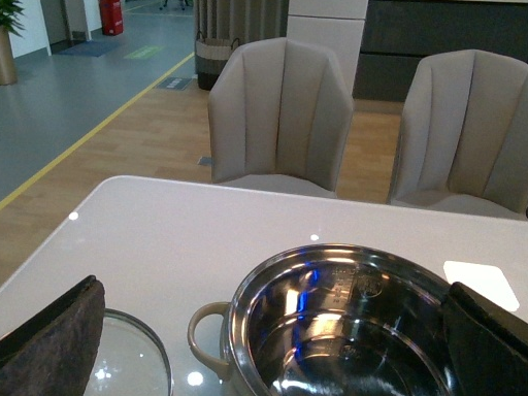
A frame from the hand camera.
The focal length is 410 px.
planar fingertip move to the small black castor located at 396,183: Not visible.
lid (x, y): 127,385
